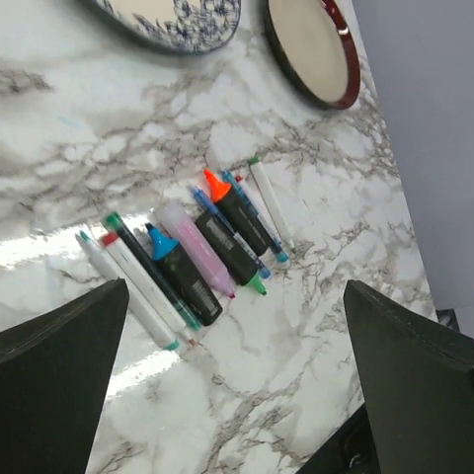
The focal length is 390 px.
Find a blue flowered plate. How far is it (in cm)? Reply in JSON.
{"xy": [189, 27], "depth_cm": 36.9}
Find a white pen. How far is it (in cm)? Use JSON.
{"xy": [99, 257], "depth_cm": 27.9}
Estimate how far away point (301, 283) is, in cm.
43.3
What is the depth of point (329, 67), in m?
0.55
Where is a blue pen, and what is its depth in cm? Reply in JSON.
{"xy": [200, 197], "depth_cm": 34.7}
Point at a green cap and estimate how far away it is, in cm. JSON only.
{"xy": [255, 283], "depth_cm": 36.7}
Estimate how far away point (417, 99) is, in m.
0.67
